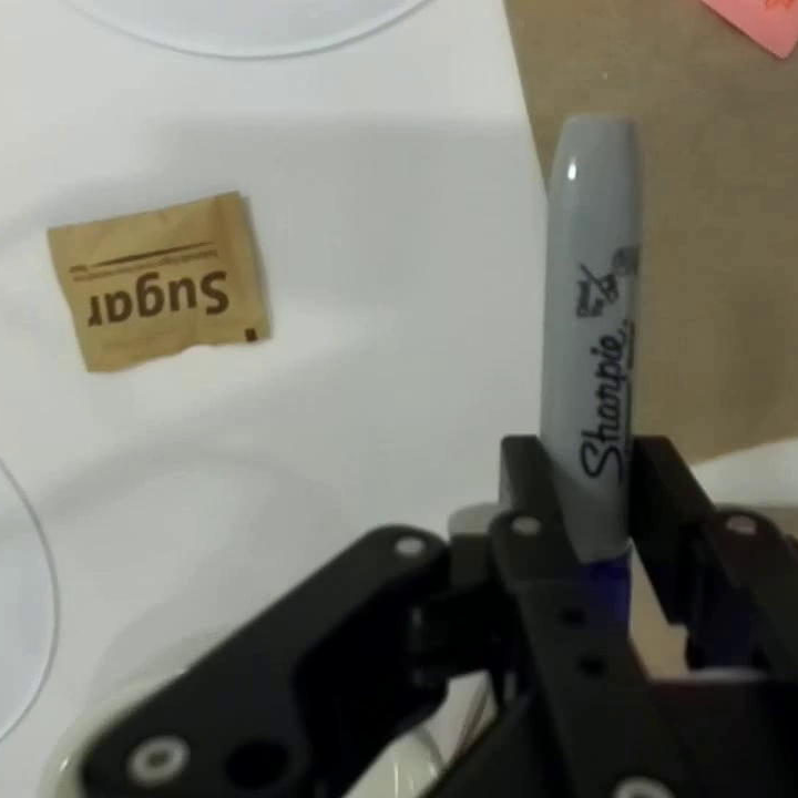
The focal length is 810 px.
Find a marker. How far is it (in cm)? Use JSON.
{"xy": [591, 334], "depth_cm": 15.3}
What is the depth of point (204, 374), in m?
0.269
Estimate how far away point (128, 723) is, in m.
0.087
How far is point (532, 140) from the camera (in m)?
0.247
